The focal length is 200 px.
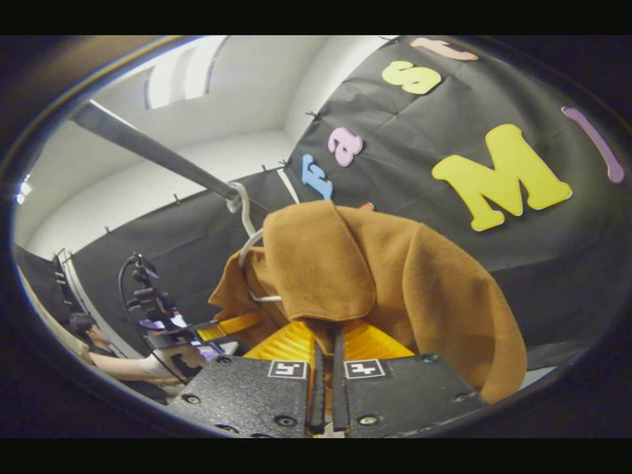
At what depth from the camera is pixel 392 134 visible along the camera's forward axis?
558mm

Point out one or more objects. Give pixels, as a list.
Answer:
- coat [404, 277]
- hanger [247, 224]

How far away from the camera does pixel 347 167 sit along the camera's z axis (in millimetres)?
850

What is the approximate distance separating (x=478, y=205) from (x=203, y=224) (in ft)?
4.80

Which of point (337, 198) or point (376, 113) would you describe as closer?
point (376, 113)

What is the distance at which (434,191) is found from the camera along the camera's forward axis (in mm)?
548

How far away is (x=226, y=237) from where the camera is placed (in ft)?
4.08

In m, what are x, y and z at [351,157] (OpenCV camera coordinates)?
(0.149, -0.393, 0.788)

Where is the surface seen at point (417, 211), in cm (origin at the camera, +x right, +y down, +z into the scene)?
(36.3, -11.1, 65.1)

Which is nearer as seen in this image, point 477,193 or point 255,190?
point 477,193

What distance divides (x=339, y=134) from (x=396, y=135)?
0.30m

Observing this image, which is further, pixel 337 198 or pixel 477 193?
pixel 337 198

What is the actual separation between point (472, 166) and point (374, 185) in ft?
1.42

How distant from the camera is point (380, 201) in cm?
78.4

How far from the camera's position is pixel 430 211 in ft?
1.97

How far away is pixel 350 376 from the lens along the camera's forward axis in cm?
5.7

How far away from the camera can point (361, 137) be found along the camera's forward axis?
681 millimetres
